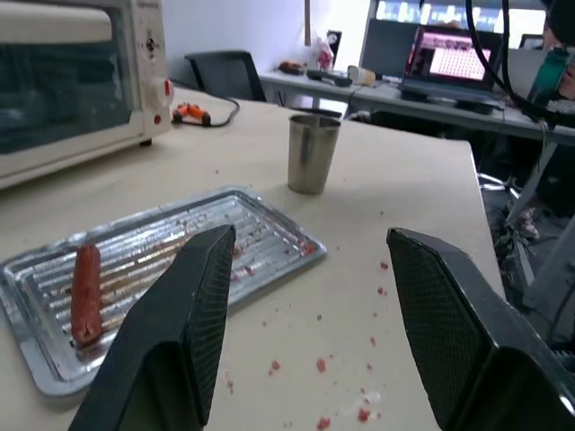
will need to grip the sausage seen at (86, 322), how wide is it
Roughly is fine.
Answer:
0.02 m
